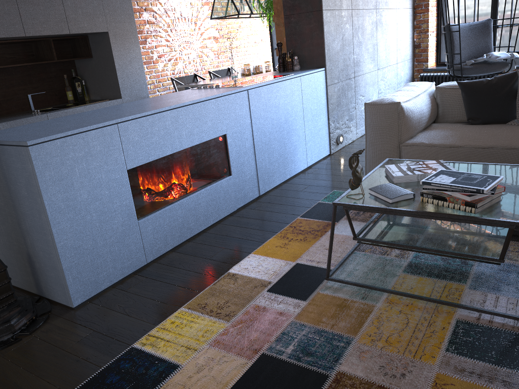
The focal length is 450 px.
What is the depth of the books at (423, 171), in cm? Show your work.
Edges: (385, 174), (453, 168)
Real size ≈ 34.9 cm
Size in pixels = √((453 - 385)² + (174 - 168)²) = 68 px
Distance = focal length × real size / size in pixels = 450 × 34.9 / 68 = 231.0 cm
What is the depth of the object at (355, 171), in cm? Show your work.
Edges: (355, 152), (355, 199)
Real size ≈ 21.7 cm
Size in pixels = 199 - 152 = 47 px
Distance = focal length × real size / size in pixels = 450 × 21.7 / 47 = 207.8 cm
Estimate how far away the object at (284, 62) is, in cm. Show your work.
Edges: (284, 52), (284, 71)
Real size ≈ 18.2 cm
Size in pixels = 71 - 52 = 19 px
Distance = focal length × real size / size in pixels = 450 × 18.2 / 19 = 431.1 cm
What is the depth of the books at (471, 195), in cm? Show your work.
Edges: (438, 195), (504, 187)
Real size ≈ 28.2 cm
Size in pixels = √((504 - 438)² + (195 - 187)²) = 66 px
Distance = focal length × real size / size in pixels = 450 × 28.2 / 66 = 192.3 cm
